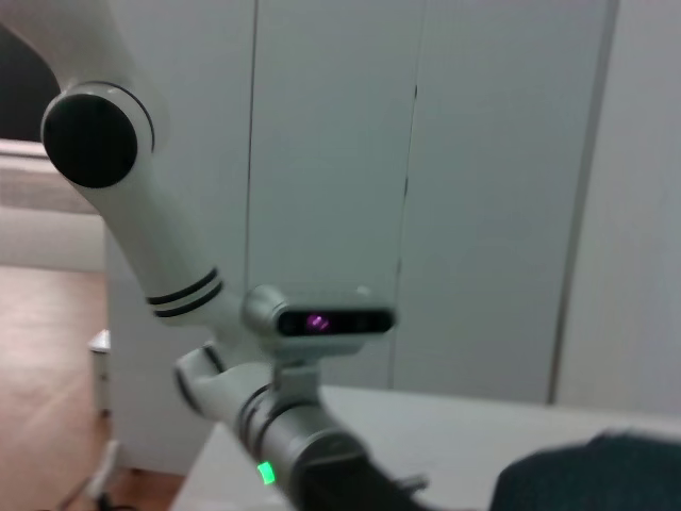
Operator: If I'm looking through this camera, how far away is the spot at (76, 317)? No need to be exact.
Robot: around 276cm
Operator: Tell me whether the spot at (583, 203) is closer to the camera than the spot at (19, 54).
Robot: yes
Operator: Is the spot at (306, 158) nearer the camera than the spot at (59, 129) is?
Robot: no
